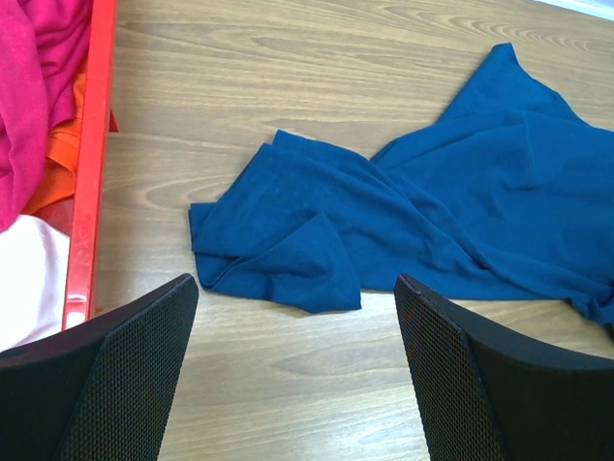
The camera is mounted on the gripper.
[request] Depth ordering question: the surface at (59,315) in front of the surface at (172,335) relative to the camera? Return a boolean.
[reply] false
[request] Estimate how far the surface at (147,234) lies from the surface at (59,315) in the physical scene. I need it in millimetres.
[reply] Estimated: 83mm.
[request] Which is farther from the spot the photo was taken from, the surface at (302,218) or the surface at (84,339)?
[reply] I think the surface at (302,218).
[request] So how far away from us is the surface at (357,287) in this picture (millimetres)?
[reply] Looks like 317mm.
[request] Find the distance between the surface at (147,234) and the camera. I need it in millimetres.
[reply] Estimated at 307mm.
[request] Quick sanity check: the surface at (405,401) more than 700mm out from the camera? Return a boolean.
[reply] false
